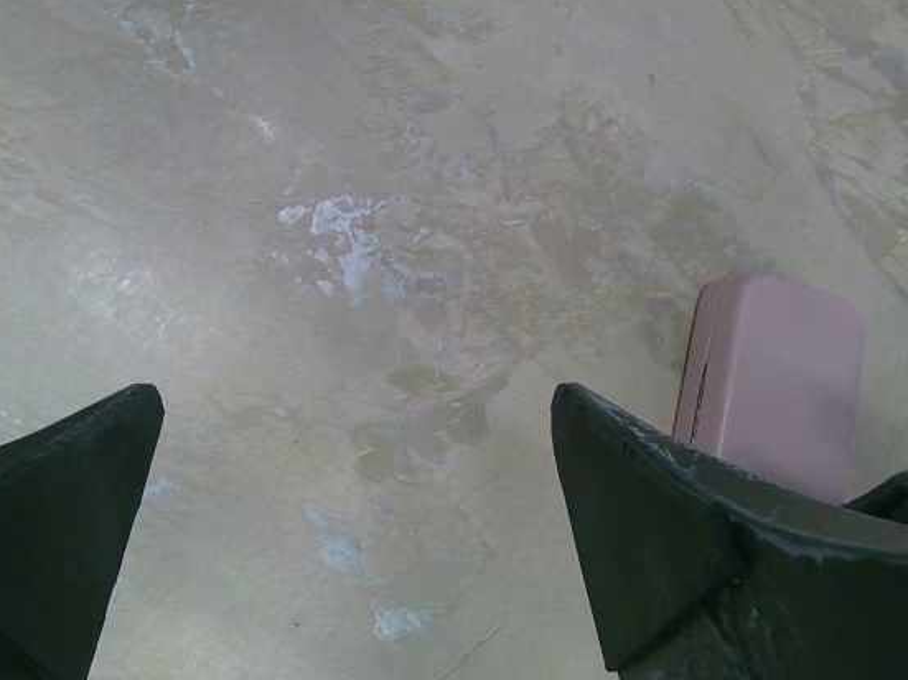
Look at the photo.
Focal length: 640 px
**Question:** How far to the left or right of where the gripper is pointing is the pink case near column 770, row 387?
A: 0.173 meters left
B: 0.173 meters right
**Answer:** B: 0.173 meters right

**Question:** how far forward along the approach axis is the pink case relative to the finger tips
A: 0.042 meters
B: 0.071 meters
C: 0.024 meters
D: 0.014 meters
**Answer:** B: 0.071 meters

